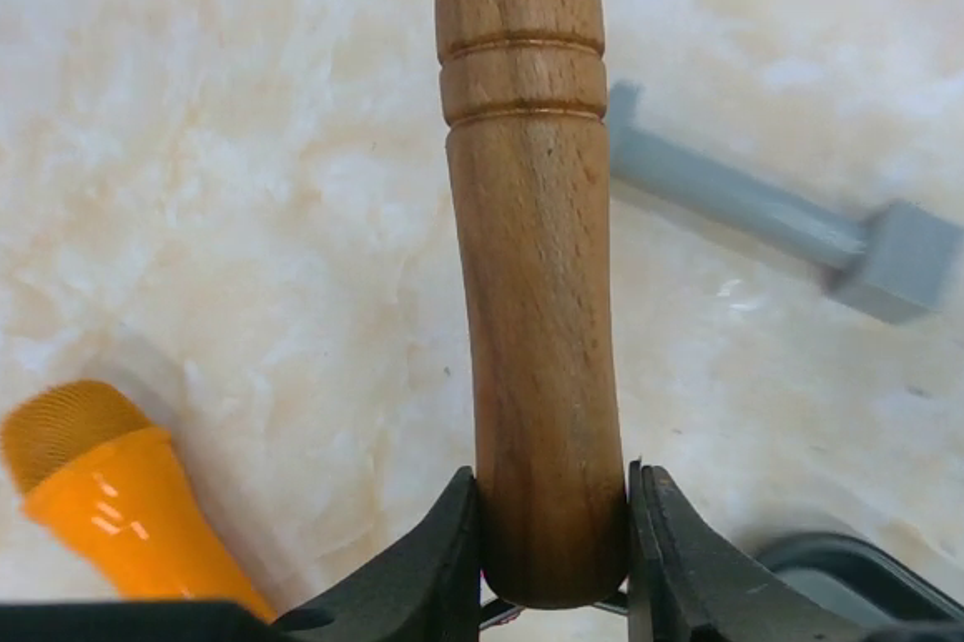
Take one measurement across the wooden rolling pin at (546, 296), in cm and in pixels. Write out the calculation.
Actual size ≈ 2.4 cm
Edges: (467, 302), (608, 293)
Size in the image = √((608 - 467)² + (302 - 293)²) = 141 px
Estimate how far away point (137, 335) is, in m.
0.280
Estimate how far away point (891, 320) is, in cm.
27.1
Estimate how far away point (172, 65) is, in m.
0.287
